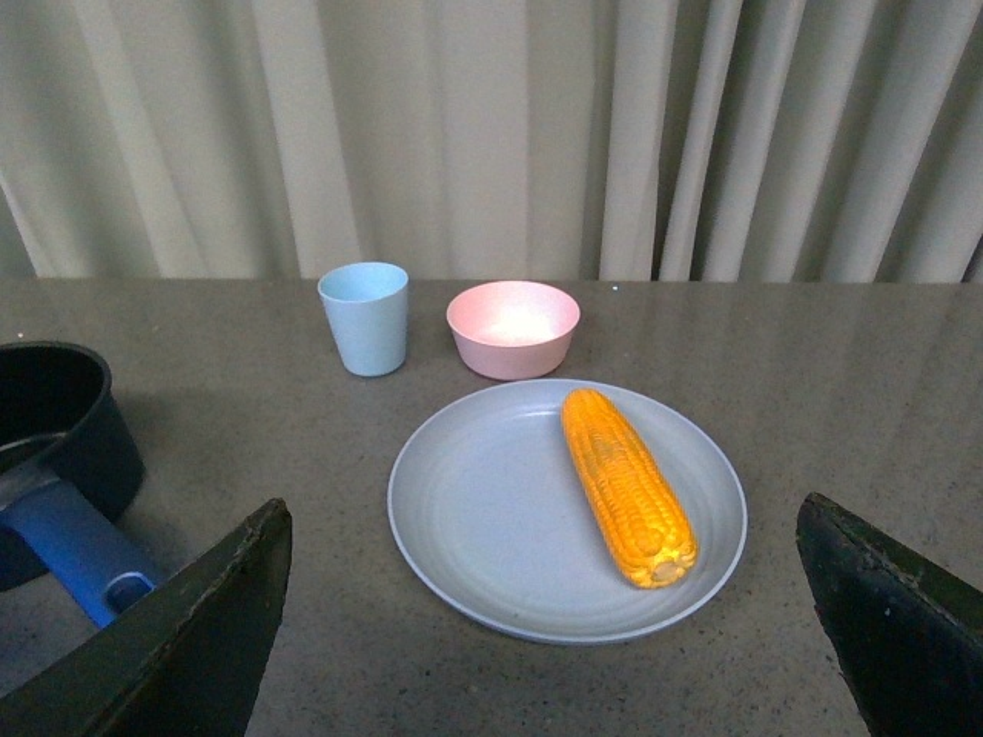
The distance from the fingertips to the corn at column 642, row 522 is twenty-six centimetres.
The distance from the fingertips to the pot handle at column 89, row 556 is twenty-seven centimetres.
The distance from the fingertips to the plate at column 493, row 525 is thirty centimetres.
